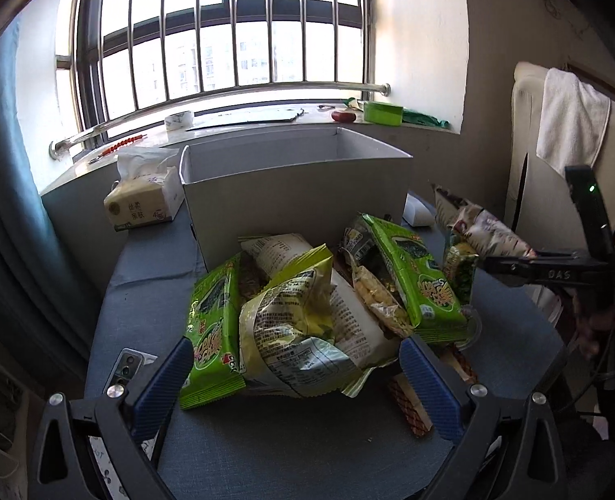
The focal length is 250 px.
(1) How much greater is the camera distance to the point at (318, 224) than to the point at (346, 459)?
Solution: 17 cm
(2) Estimate how far from the lens the point at (451, 419) is.
Solution: 6 cm
(3) Would you say the point at (301, 89) or the point at (504, 291) is farther from the camera?
Solution: the point at (301, 89)
(4) Tell me whether the point at (347, 239) is closer to the camera than the point at (279, 324). (Y/N)
Solution: N
